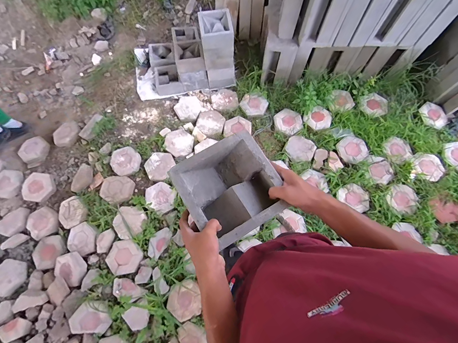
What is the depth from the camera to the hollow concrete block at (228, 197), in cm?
52.1
